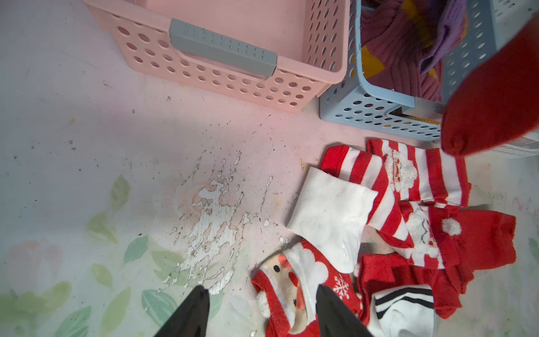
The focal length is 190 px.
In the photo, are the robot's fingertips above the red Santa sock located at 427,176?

No.

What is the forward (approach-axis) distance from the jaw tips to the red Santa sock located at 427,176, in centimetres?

Looking down the gripper's axis, the fingertips are behind the red Santa sock located at 427,176 by 18.4 cm.

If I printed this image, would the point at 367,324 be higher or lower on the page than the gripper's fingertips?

In the image, the point at 367,324 appears lower than the gripper's fingertips.

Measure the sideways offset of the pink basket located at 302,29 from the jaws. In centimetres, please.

The horizontal offset in the image from the tool tip to the pink basket located at 302,29 is 5.4 cm to the right.

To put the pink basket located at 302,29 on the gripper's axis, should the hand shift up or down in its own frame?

For pointing at the pink basket located at 302,29, the required vertical shift in gripper coordinates is up.

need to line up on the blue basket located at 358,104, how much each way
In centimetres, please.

Centering the claw on the blue basket located at 358,104 means moving it 10.4 cm to the right and 6.3 cm up.

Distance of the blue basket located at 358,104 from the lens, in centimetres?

The distance between the lens and the blue basket located at 358,104 is 20.7 cm.

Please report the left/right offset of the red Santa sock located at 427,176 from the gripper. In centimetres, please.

The lateral move that lines the hand up with the red Santa sock located at 427,176 is 23.8 cm to the right.

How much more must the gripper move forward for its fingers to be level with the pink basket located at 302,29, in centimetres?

Depth-wise, along the approach, the pink basket located at 302,29 lies in front of the fingers by 26.0 cm.

